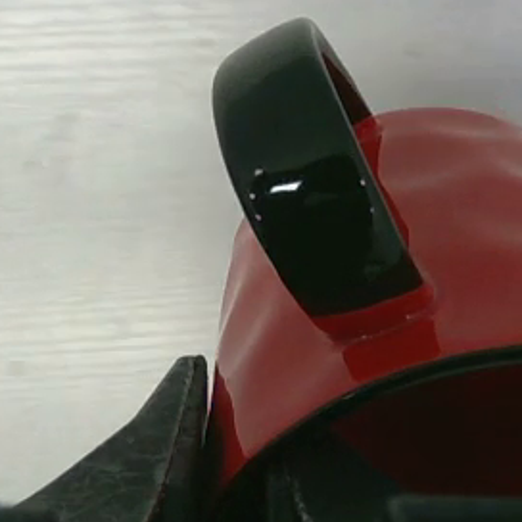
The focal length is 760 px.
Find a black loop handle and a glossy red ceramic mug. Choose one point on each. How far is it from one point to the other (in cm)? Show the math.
Black loop handle: pixel (290, 106), depth ≈ 9.4 cm
Glossy red ceramic mug: pixel (444, 304), depth ≈ 9.5 cm
Gap in the image plane ≈ 3.1 cm
Depth gap = 9.5 − 9.4 = 0.1 cm
Straight-line distance = √(gap in the image plane² + depth gap²) = √(3.1² + 0.1²) = 3.1 cm
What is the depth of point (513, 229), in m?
0.111
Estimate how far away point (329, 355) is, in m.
0.096
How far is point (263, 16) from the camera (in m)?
0.221
